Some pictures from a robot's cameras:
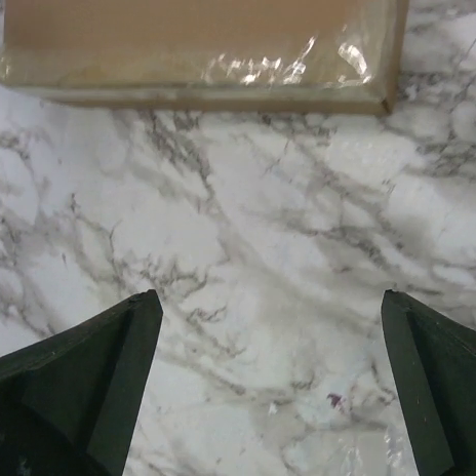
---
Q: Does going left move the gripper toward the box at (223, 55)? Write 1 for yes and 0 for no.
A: 1
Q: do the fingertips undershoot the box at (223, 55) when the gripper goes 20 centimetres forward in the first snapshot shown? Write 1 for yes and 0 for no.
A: 0
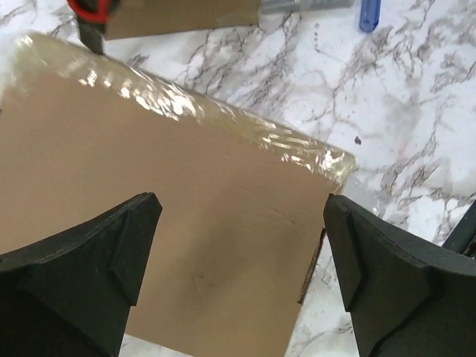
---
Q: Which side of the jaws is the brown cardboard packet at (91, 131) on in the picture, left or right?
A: Left.
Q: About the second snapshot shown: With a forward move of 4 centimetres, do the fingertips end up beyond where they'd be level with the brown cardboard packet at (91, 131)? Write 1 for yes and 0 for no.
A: 0
